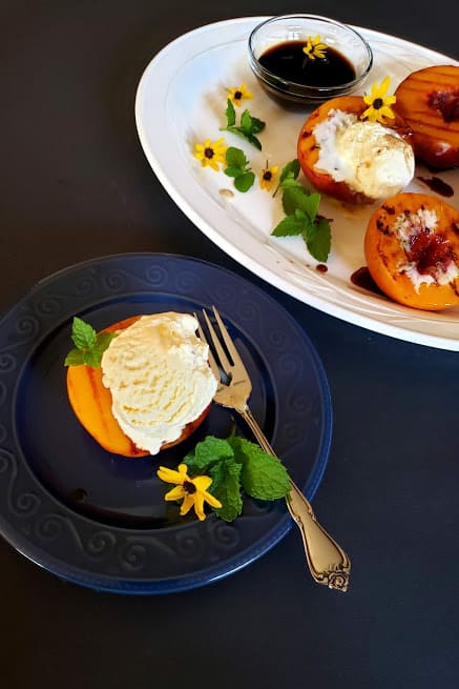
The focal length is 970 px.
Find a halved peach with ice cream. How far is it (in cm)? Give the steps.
Position in the image: (102, 405)
Edges: (67, 370), (171, 446)
Size in the image = √((171 - 67)² + (446 - 370)²) = 129 px
Actual size ≈ 6.2 cm
Depth = focal length · actual size / size in the image = 970 · 6.2 / 129 = 46.6 cm
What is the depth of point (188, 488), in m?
0.448
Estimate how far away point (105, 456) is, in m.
0.468
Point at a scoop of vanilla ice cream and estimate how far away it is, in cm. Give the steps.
Position in the image: (158, 378)
Edges: (149, 451), (166, 312)
Size in the image = √((166 - 149)² + (451 - 312)²) = 140 px
Actual size ≈ 6.6 cm
Depth = focal length · actual size / size in the image = 970 · 6.6 / 140 = 45.7 cm
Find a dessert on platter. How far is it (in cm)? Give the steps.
Position in the image: (355, 152)
Edges: (300, 130), (413, 175)
Size in the image = √((413 - 300)² + (175 - 130)²) = 122 px
Actual size ≈ 7.5 cm
Depth = focal length · actual size / size in the image = 970 · 7.5 / 122 = 59.6 cm
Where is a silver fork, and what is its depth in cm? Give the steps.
Position in the image: (297, 506)
Edges: (194, 315), (341, 590)
Size in the image = √((341 - 194)² + (590 - 315)²) = 312 px
Actual size ≈ 14.6 cm
Depth = focal length · actual size / size in the image = 970 · 14.6 / 312 = 45.4 cm
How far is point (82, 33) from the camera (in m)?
0.715
